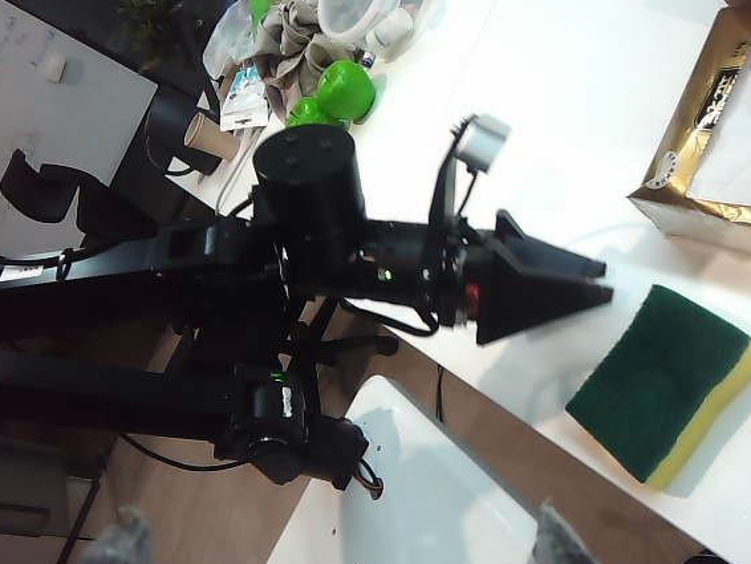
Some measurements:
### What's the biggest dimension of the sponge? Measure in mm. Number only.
103

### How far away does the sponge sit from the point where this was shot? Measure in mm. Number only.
363

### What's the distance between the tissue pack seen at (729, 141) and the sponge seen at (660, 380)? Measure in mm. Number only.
142

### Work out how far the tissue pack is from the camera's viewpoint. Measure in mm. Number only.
339

